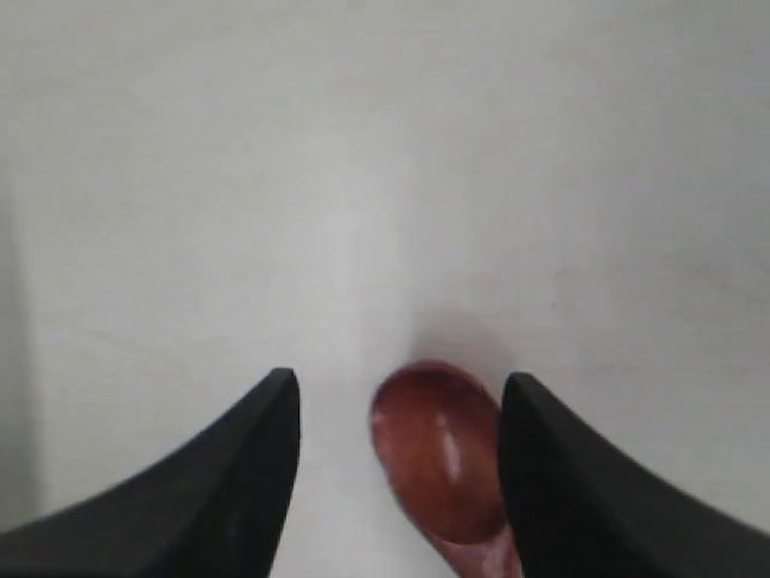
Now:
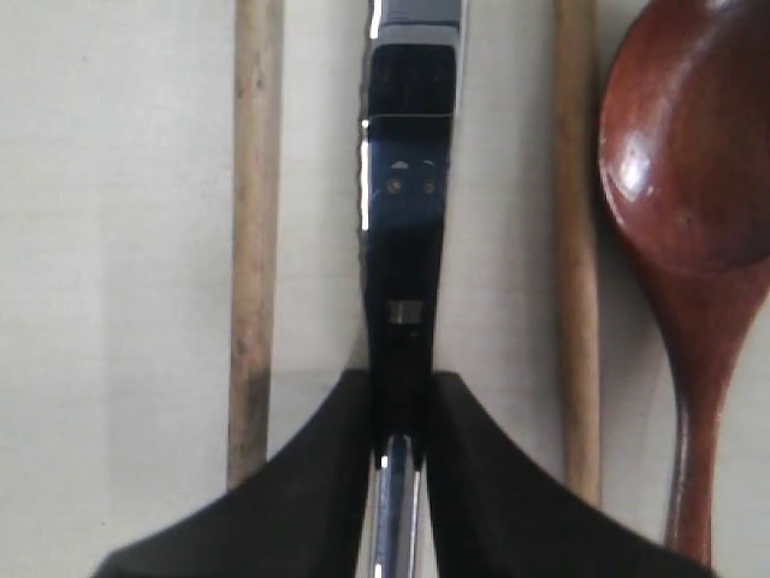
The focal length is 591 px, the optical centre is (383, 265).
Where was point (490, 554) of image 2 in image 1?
on the gripper
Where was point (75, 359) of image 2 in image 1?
out of view
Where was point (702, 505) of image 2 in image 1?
out of view
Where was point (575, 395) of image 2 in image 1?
out of view
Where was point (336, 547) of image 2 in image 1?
on the gripper
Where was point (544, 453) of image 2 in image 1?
out of view
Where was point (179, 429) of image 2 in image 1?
out of view
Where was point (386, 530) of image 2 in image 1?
out of view
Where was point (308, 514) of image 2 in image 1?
on the gripper
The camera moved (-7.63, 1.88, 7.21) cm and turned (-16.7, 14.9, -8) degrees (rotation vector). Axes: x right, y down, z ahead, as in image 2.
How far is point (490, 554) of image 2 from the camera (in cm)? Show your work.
Same point in image 1: it moves with the camera, so can't triangulate
Depth ~ 5.9 cm
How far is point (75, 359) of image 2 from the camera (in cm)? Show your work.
Same point in image 1: out of view, so can't triangulate
Depth ~ 11.4 cm
